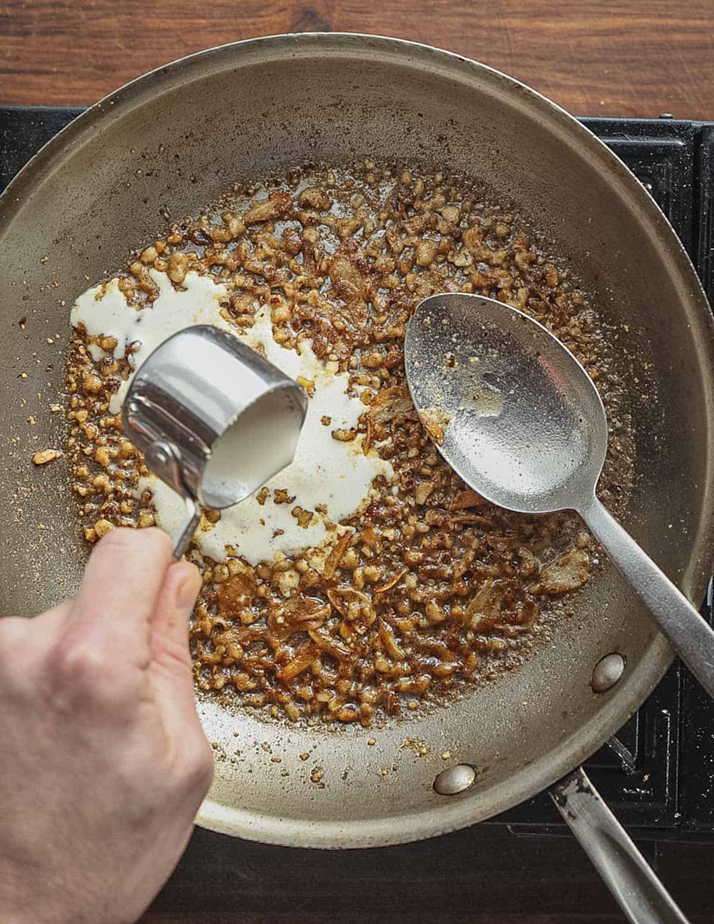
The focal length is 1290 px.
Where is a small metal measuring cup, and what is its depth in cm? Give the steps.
Location: (212, 420)
Edge pixels: (203, 324), (220, 509)
Size in the image = sqrt((220 - 203)**2 + (509 - 324)**2) = 186 px
Actual size ~ 5.9 cm
Depth = focal length * actual size / size in the image = 1290 * 5.9 / 186 = 40.9 cm
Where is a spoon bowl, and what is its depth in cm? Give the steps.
Location: (506, 403)
Edge pixels: (425, 299), (582, 497)
Size in the image = sqrt((582 - 425)**2 + (497 - 299)**2) = 253 px
Actual size ~ 9.2 cm
Depth = focal length * actual size / size in the image = 1290 * 9.2 / 253 = 46.9 cm
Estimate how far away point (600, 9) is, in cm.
49.4
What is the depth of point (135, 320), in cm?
48.1
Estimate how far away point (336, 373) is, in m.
0.477
